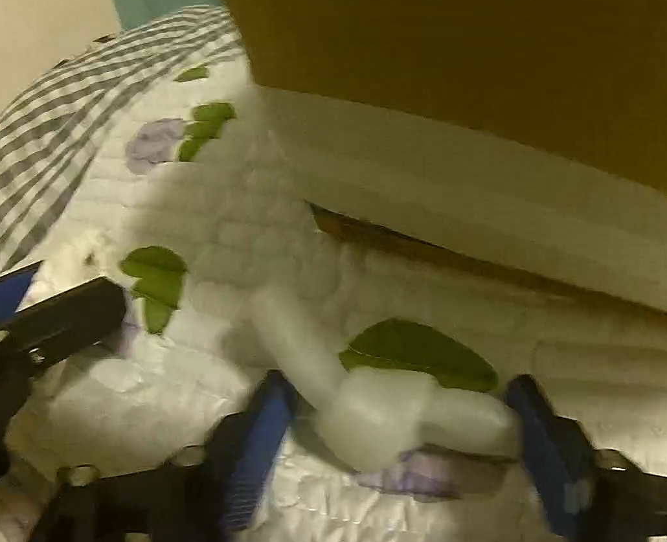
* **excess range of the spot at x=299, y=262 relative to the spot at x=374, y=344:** 0.9in.
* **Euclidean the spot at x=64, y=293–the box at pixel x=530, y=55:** 5.1in.
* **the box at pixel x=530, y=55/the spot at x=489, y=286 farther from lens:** The spot at x=489, y=286.
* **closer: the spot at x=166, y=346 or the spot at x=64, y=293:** The spot at x=64, y=293.
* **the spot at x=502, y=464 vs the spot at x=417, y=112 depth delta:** 0.8in.
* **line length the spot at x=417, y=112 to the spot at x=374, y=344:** 3.0in.
